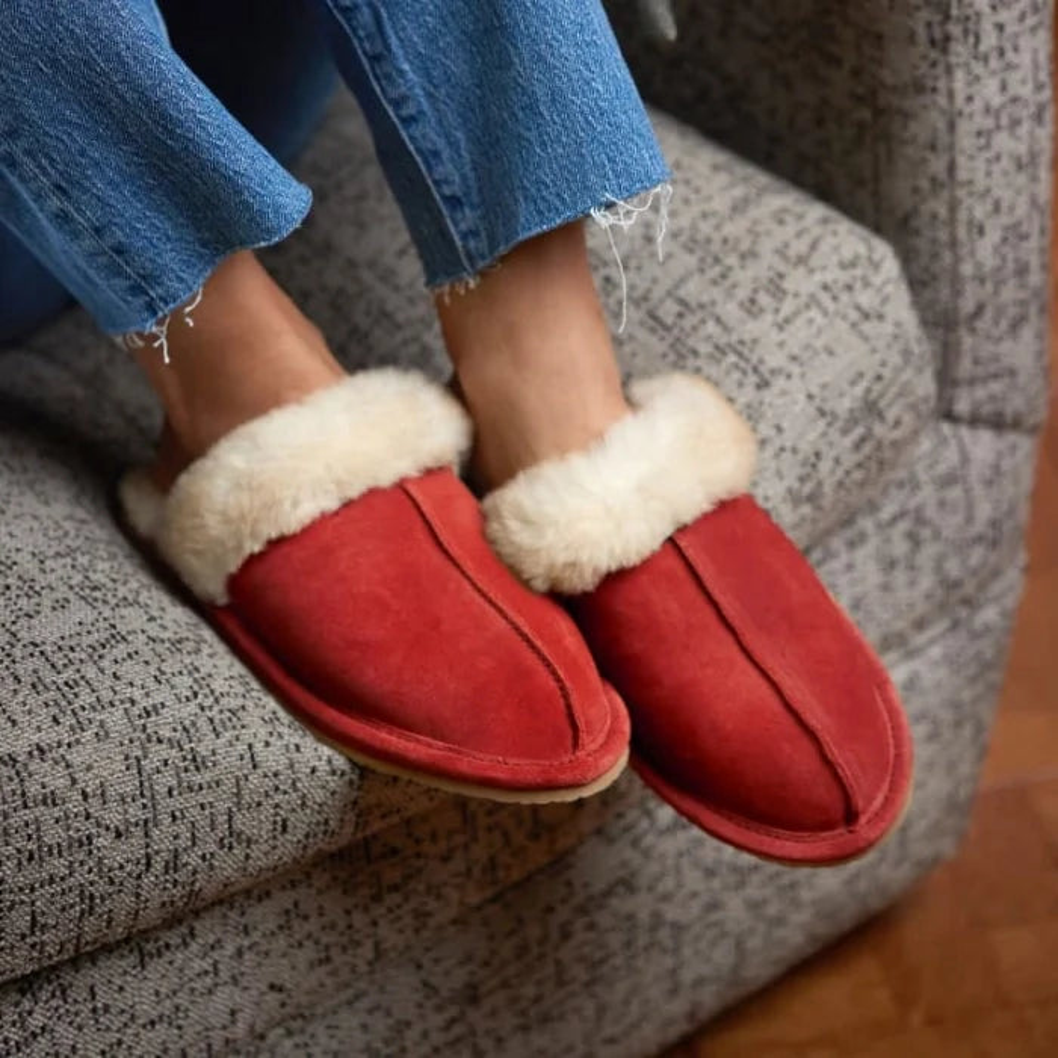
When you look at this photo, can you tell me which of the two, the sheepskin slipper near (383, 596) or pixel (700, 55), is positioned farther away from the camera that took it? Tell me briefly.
Pixel (700, 55) is the farther one.
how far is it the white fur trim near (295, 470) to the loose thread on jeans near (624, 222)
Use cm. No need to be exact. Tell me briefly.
The distance is about 16 cm.
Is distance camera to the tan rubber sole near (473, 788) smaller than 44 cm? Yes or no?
No.
